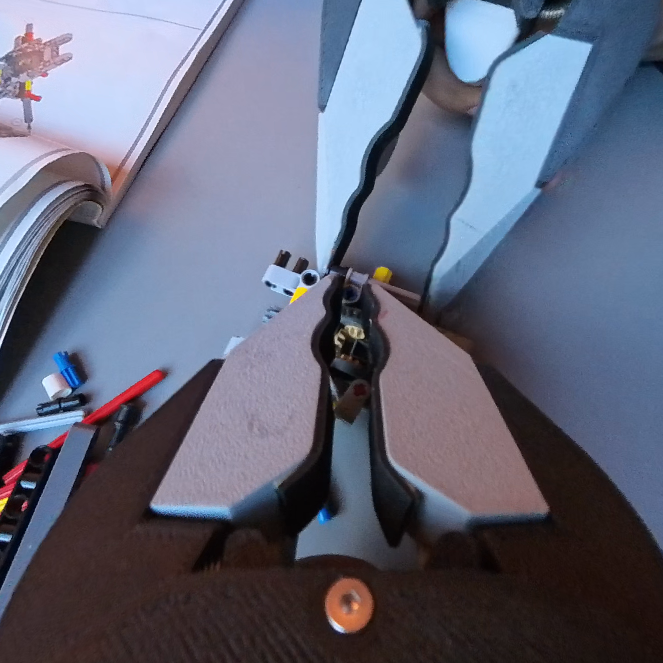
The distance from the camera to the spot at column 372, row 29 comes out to 12.9 centimeters.
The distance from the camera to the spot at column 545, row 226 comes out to 18.7 centimeters.
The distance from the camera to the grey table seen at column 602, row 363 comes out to 16.2 centimeters.
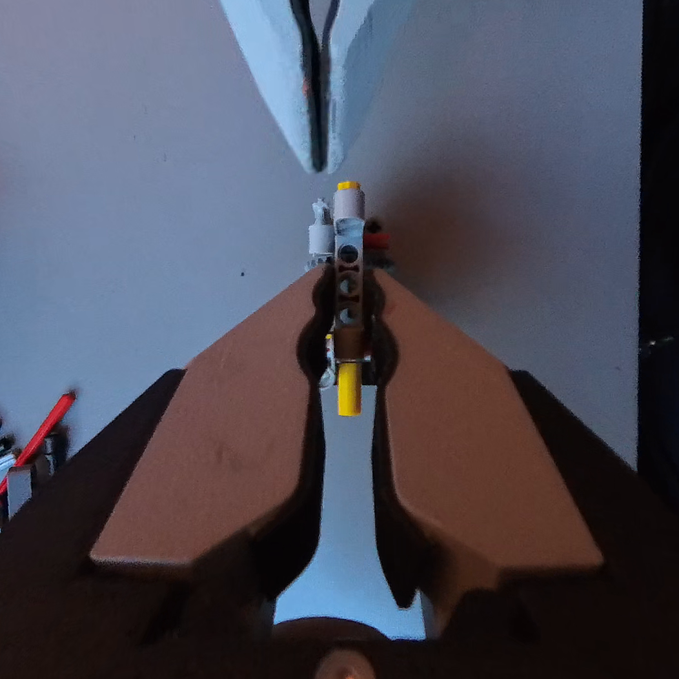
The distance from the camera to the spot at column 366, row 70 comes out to 10.6 centimeters.
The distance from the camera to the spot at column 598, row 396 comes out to 19.9 centimeters.
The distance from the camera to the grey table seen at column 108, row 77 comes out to 22.0 centimeters.
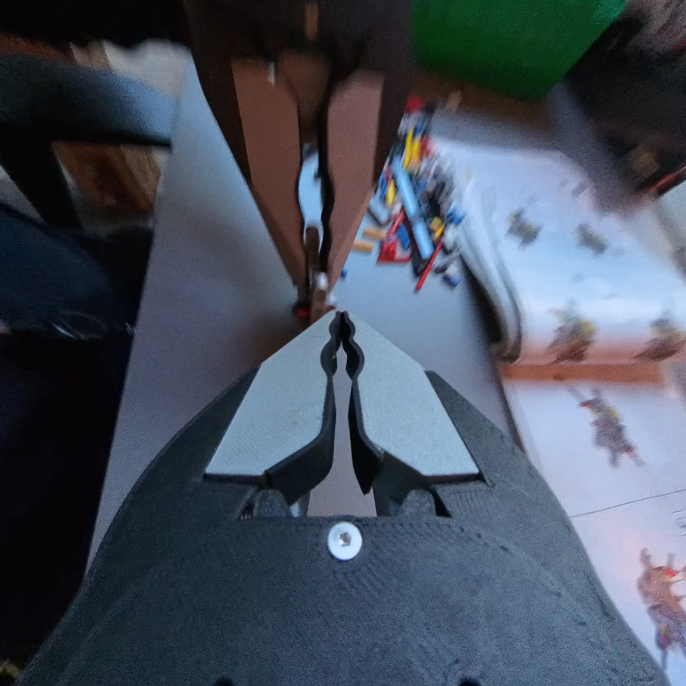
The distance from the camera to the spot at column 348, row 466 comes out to 20.2 centimeters.
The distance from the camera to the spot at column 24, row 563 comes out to 20.5 centimeters.
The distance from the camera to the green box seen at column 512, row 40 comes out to 34.3 centimeters.
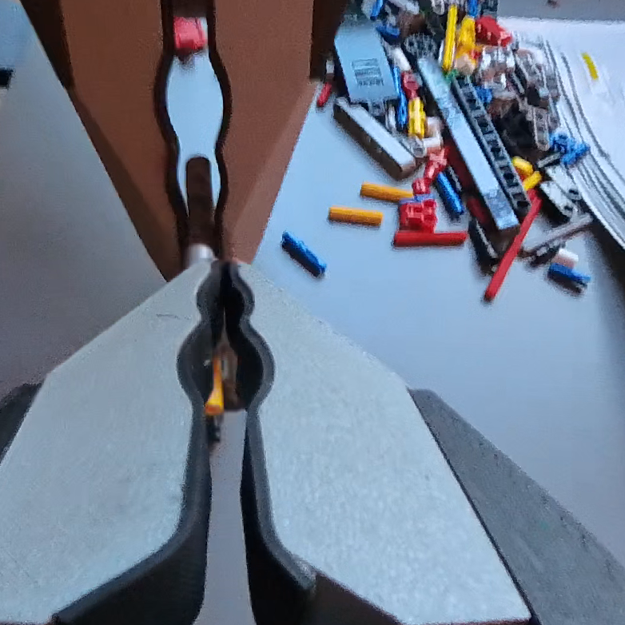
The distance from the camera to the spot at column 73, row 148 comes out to 29.5 centimeters.
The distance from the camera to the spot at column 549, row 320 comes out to 27.2 centimeters.
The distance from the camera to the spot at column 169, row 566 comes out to 6.8 centimeters.
